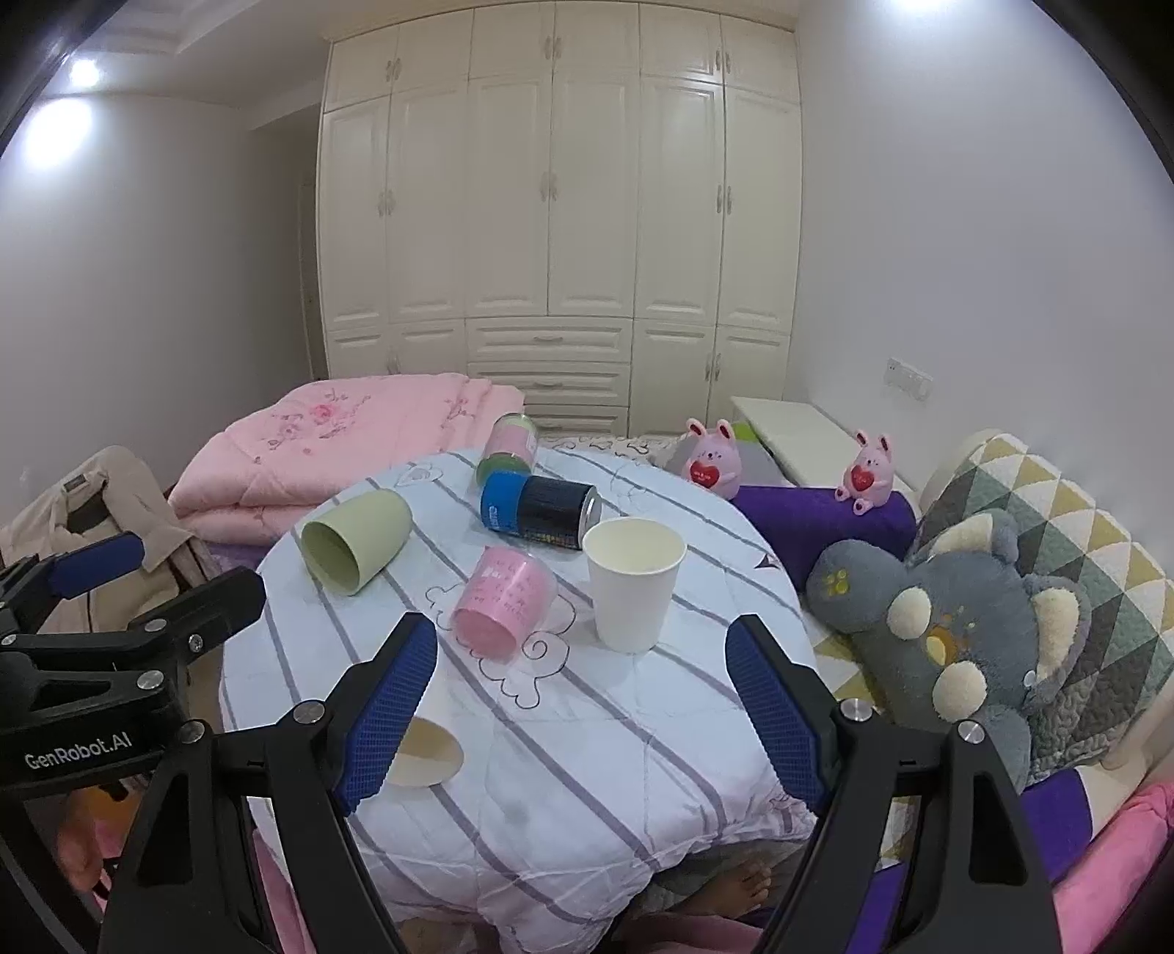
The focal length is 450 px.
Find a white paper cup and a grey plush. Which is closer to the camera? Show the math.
White paper cup: pixel (633, 555), depth ≈ 34.6 cm
Grey plush: pixel (853, 594), depth ≈ 69.8 cm
Depths: 34.6 < 69.8
Closer to the camera: white paper cup
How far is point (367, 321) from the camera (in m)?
1.961
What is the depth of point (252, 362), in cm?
247.6
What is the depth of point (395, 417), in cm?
125.1
